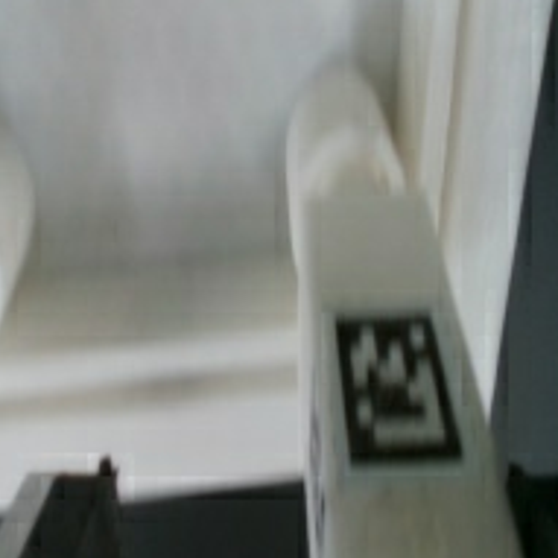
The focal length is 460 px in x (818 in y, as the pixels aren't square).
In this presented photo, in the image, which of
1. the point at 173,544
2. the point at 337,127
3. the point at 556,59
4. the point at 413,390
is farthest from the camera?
the point at 173,544

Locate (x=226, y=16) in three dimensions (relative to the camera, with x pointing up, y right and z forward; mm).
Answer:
(45, -16, 139)

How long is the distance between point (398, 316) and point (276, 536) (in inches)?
5.46

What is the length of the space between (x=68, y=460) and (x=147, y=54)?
79 mm

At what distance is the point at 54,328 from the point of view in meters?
0.148

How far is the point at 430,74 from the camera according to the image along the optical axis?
119 mm

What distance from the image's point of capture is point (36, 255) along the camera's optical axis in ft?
0.526

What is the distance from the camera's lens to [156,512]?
0.684ft

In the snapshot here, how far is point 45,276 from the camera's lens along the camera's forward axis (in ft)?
0.528

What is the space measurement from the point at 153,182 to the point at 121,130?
1.4 centimetres

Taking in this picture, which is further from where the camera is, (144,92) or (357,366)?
(144,92)

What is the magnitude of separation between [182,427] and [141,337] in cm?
2.2

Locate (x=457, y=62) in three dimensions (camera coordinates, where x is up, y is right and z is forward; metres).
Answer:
(0.031, 0.046, 0.118)

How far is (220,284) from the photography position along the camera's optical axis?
0.156 metres

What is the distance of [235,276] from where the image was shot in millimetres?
158

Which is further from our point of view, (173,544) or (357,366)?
(173,544)

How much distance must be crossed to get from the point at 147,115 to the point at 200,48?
0.022 m

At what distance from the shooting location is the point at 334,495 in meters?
0.082

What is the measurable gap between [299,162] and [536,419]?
135 millimetres

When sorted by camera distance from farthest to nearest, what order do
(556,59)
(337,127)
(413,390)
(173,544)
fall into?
1. (173,544)
2. (556,59)
3. (337,127)
4. (413,390)

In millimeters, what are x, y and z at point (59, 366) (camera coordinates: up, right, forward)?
(-15, -68, 144)

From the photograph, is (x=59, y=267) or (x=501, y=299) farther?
(x=59, y=267)

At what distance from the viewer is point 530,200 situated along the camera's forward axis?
0.545 ft
